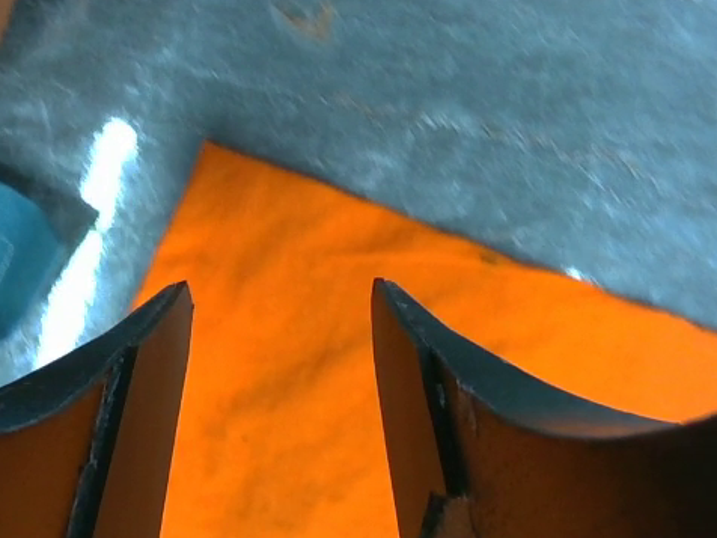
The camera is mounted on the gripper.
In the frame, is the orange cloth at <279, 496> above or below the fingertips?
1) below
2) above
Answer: 1)
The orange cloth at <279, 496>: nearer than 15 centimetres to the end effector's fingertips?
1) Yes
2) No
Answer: 1)
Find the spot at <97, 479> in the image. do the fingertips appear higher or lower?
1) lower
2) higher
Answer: 2)
